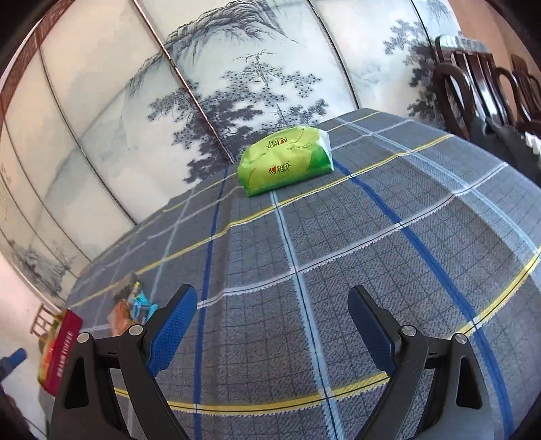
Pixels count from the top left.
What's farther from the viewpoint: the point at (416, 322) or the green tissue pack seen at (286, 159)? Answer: the green tissue pack seen at (286, 159)
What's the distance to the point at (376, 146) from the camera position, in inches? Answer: 10.9 in
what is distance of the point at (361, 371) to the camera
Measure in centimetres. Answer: 9.5 cm
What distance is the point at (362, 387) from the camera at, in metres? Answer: 0.088 m
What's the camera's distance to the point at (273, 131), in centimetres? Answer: 62.3 cm
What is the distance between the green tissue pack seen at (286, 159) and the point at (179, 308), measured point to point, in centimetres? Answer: 23.7 cm
